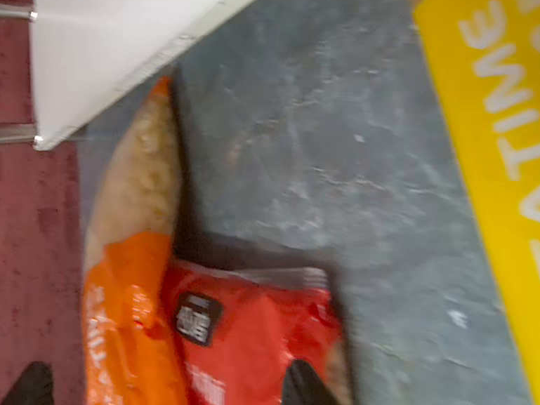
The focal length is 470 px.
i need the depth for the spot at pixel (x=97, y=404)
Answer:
37.2 cm
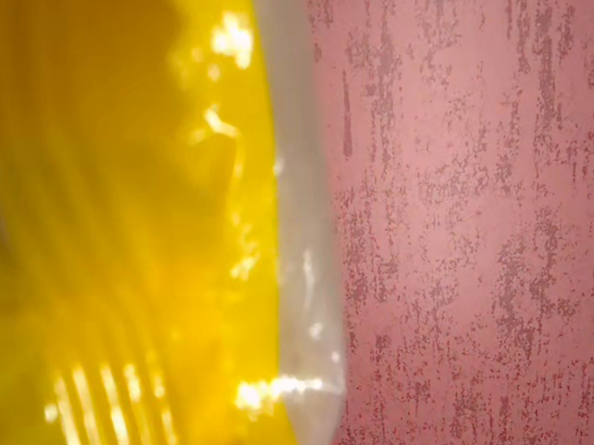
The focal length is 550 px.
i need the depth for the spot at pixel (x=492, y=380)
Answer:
53.9 cm
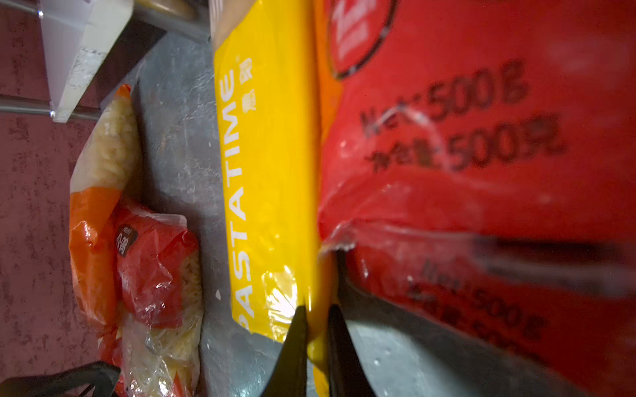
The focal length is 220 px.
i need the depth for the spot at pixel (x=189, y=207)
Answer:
21.7 cm
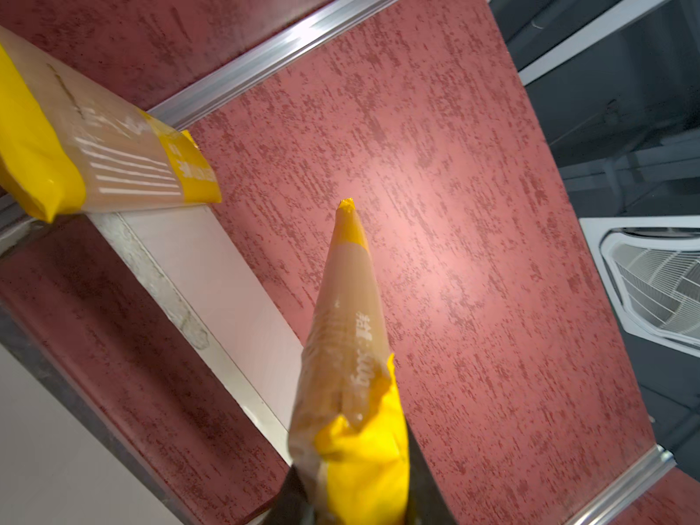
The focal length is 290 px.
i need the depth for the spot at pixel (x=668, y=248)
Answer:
156.7 cm
